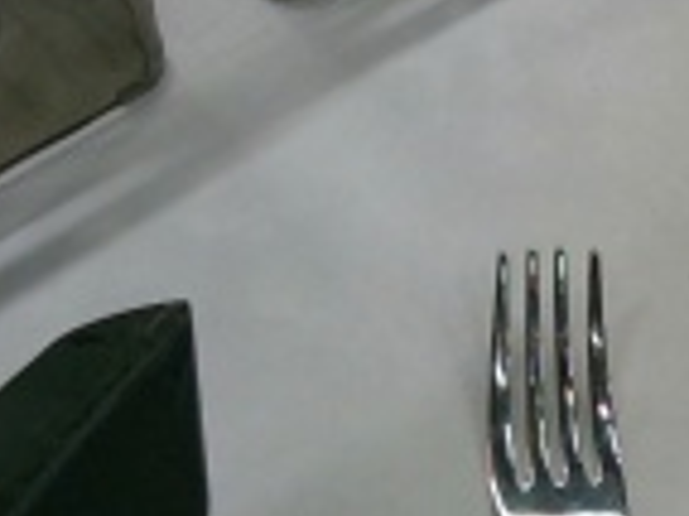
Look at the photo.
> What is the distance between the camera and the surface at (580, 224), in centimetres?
21.5 centimetres.
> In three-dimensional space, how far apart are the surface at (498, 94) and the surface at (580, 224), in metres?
0.038 metres.
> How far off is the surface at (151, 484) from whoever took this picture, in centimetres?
8.8 centimetres.
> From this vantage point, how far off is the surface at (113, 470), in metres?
0.082 metres.
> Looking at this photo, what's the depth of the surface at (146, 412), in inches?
3.5 inches.
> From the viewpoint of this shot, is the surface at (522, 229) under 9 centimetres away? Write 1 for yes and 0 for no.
0
